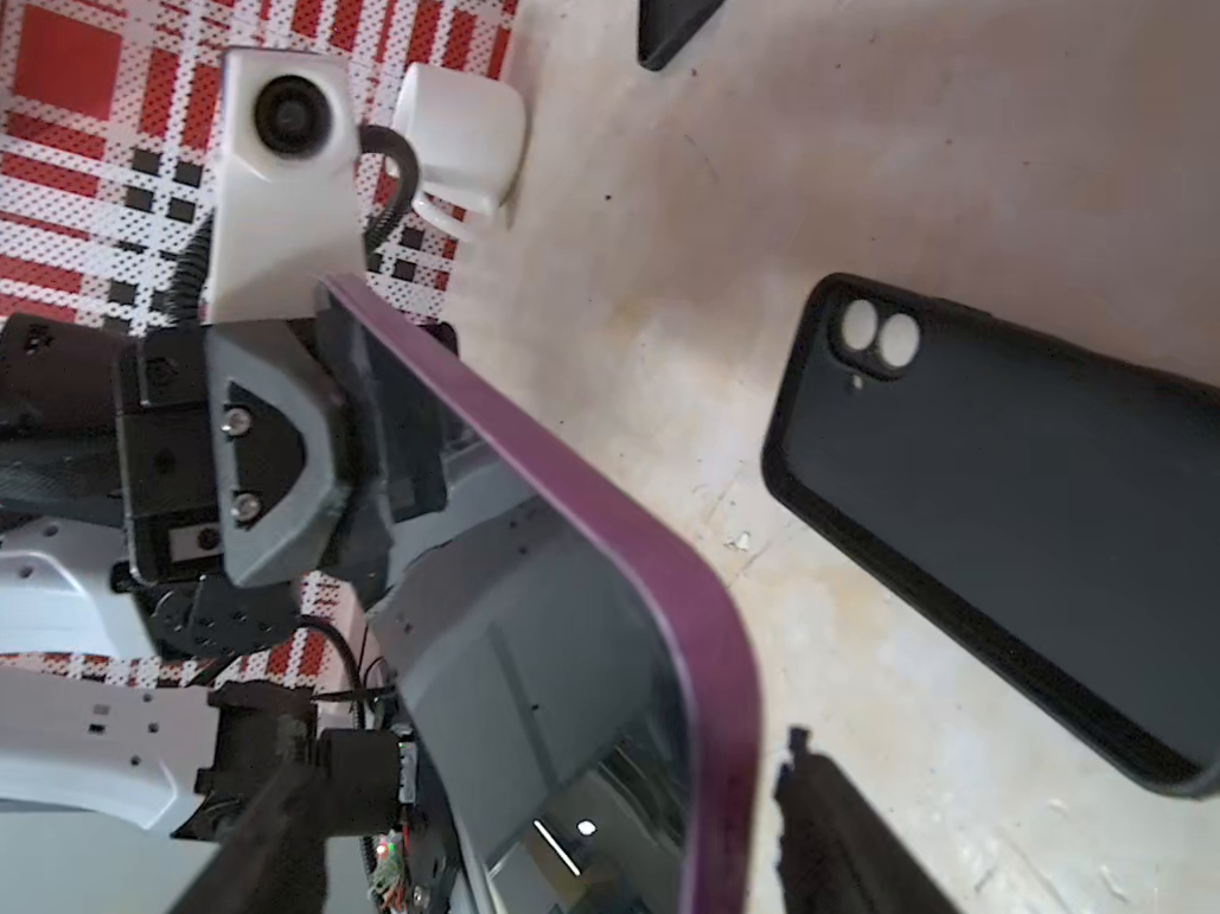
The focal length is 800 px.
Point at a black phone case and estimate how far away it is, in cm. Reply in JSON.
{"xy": [1125, 525], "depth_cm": 17.4}
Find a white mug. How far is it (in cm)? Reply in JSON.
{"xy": [461, 115], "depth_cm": 57.9}
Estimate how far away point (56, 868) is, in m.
0.842
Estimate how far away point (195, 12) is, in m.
0.675
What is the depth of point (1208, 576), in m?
0.158
